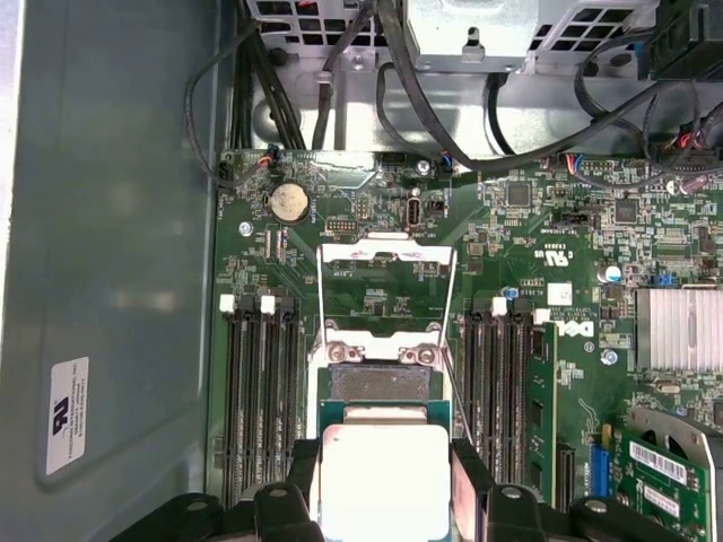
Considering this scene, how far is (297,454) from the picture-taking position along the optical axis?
13.5 centimetres

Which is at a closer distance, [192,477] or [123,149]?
[123,149]

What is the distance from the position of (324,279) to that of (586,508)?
6.38 inches

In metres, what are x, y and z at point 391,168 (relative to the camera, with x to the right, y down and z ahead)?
(0.017, -0.058, 0.242)

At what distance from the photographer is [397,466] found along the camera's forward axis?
0.145 meters

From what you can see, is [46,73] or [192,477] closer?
[46,73]

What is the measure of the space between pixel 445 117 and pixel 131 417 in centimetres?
21.7

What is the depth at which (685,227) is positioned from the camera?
0.239 metres

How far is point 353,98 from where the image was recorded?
259 millimetres

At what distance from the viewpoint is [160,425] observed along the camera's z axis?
0.618 feet

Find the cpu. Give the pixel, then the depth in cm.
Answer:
(383, 479), 14.5 cm

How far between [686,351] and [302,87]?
0.827 ft

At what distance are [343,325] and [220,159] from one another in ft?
0.369

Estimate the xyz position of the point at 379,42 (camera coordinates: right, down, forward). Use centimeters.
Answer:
(1.1, -13.0, 24.8)

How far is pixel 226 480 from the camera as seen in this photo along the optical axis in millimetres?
231

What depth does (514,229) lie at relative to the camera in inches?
9.44

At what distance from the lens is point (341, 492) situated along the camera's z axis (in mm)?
143

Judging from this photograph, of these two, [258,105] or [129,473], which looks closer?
[129,473]

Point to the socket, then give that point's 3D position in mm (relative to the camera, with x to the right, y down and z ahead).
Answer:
(383, 383), at (9, 40, 165)
